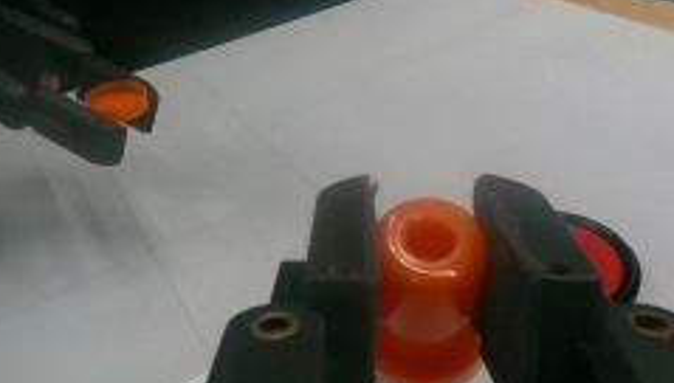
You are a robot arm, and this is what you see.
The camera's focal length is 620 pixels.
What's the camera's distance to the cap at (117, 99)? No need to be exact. ~28 centimeters
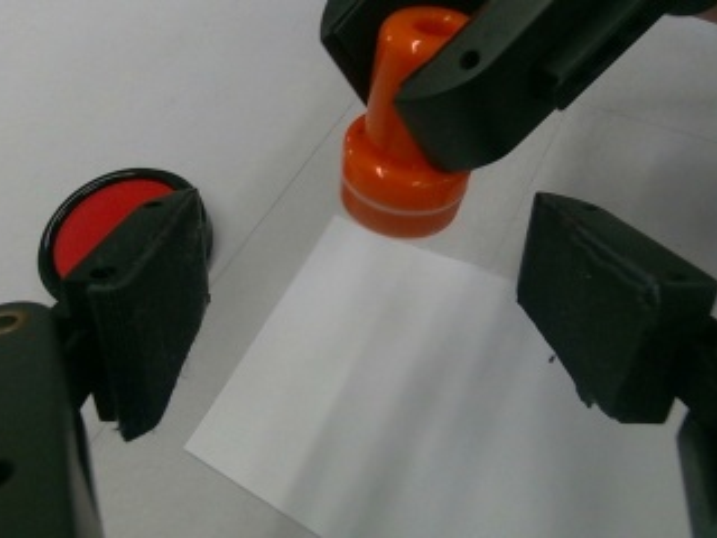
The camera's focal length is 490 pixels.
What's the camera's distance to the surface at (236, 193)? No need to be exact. ~21 centimeters
